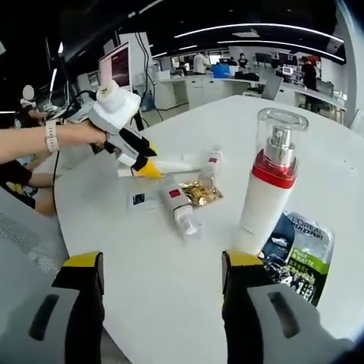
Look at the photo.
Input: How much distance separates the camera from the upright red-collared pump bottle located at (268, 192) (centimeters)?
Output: Depth: 11.4 cm.
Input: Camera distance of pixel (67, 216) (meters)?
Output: It's roughly 0.266 m from the lens.
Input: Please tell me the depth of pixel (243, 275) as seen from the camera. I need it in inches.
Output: Close to 2.9 in.
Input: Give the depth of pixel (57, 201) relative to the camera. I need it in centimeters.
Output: Depth: 30.4 cm.
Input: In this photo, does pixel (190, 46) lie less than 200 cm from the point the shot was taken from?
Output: no
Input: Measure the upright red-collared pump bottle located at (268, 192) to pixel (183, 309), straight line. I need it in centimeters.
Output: Around 14.8 cm.
